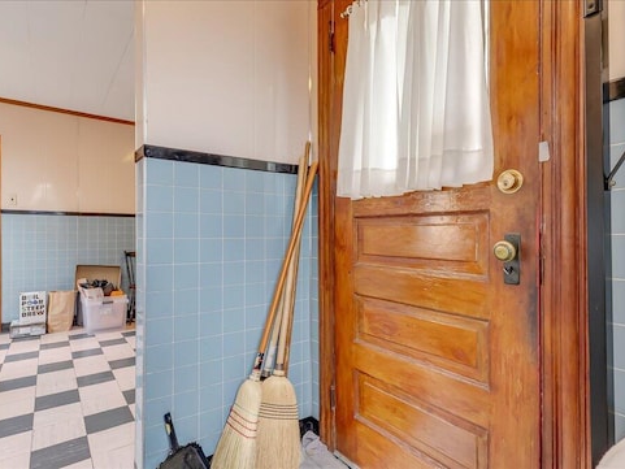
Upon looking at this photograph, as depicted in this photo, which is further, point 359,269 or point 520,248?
point 359,269

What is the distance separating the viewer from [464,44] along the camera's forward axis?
0.99m

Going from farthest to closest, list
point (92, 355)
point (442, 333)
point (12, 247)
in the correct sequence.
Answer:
point (12, 247)
point (92, 355)
point (442, 333)

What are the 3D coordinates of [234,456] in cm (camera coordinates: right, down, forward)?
(-27, 77, 126)

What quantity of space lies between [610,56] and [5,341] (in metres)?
4.29

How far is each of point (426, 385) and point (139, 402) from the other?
100cm

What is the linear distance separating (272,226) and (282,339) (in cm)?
47

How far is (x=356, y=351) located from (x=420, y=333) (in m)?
0.32

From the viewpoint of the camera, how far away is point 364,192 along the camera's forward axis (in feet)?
4.25

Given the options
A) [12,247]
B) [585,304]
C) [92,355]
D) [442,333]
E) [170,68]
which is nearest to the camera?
[585,304]

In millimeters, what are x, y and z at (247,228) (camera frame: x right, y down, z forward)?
(-269, -27, 1504)

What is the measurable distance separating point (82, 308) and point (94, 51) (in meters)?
2.38

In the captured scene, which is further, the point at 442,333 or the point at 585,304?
the point at 442,333

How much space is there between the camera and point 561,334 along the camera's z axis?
0.86 metres

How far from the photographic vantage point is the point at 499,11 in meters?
0.97

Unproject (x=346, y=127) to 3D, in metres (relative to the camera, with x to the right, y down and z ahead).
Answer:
(0.13, -0.40, 1.38)

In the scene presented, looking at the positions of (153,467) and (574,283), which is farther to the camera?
(153,467)

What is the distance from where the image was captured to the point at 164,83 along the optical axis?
132 centimetres

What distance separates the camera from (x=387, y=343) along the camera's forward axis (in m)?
1.29

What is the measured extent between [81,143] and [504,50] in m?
4.18

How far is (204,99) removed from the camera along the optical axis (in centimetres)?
141

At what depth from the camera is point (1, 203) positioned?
3.44 m

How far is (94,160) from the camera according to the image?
3941 millimetres
